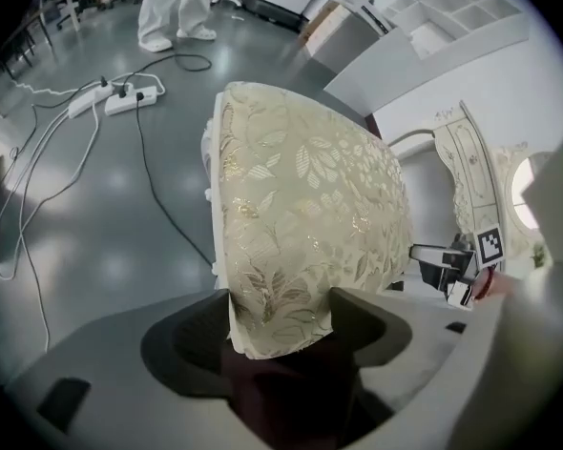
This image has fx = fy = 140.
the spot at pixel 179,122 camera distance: 411 mm
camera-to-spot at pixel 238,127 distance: 78 mm
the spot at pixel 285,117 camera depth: 89 mm
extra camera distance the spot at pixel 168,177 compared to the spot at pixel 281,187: 310 mm
